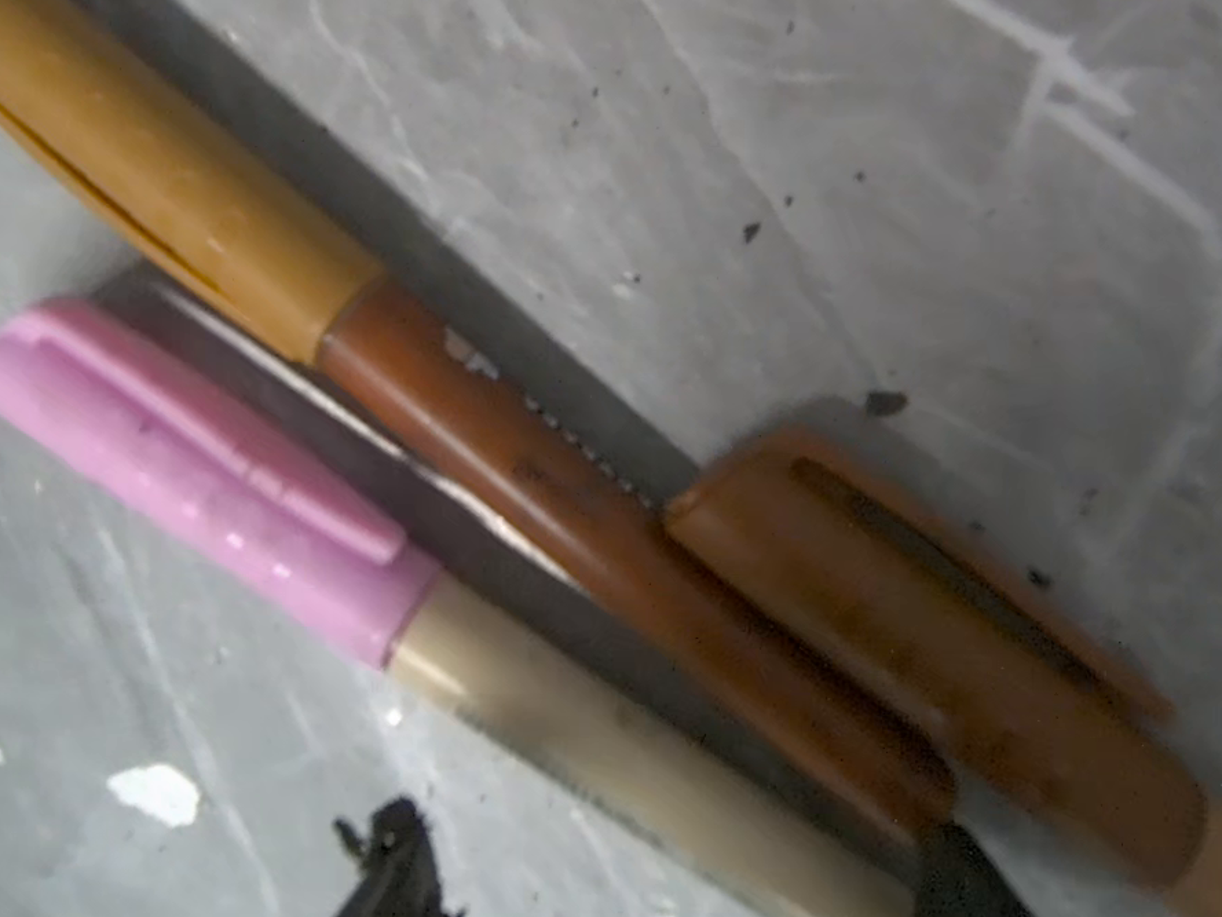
Operator: Laying a cloth over one half of the frame, right or left, which half leaves the pink-capped pen located at x=76, y=376 covered?
Robot: Left.
Operator: Seen from the camera, is the motion right or left when the hand shifts sideways from where the brown pen located at x=204, y=209 is to where the brown cap located at x=819, y=536 is?
Robot: Right.
Operator: If the picture were reflected across its vertical centre line, is the brown cap located at x=819, y=536 then to the left or right of the brown pen located at x=204, y=209?
Robot: Left.
Operator: Which side of the pink-capped pen located at x=76, y=376 would you tap to send it toward the middle of the picture, left or right?
Robot: Left.
